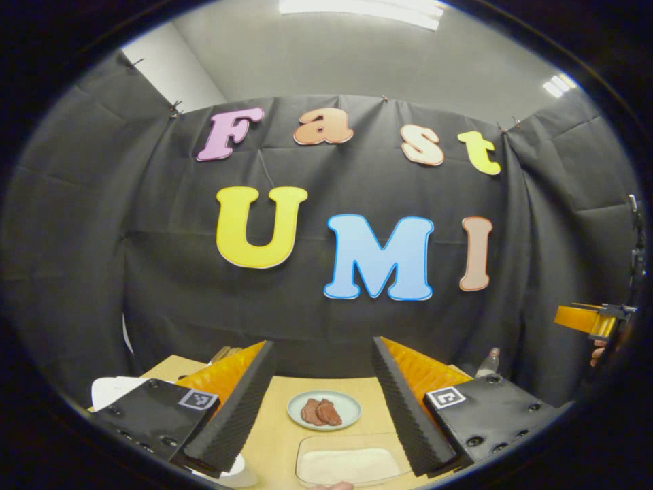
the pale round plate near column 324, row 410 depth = 470 millimetres
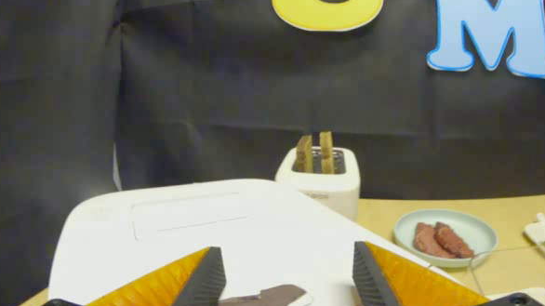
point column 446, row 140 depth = 685 millimetres
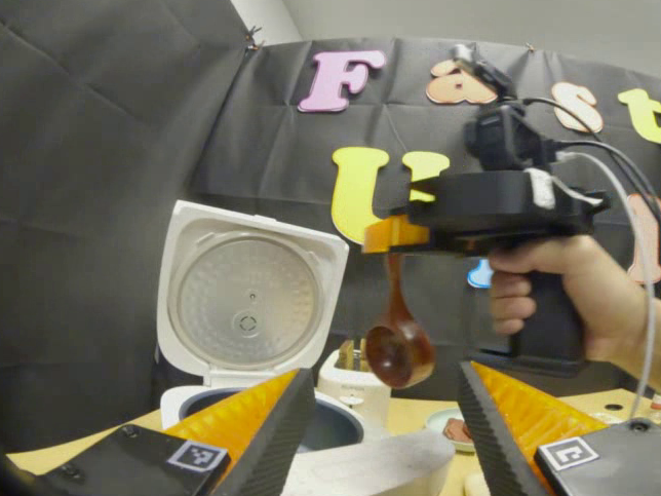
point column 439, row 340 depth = 842 millimetres
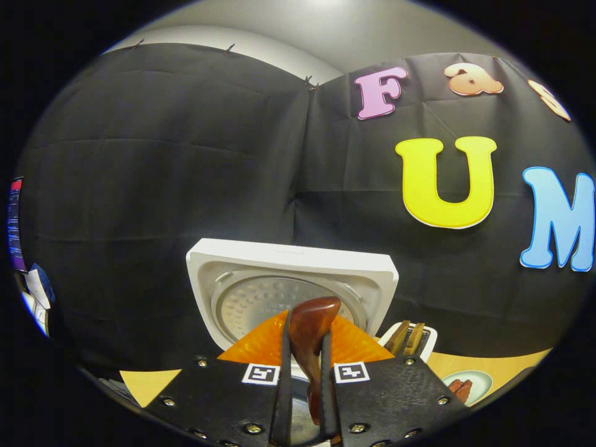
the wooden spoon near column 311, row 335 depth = 95 millimetres
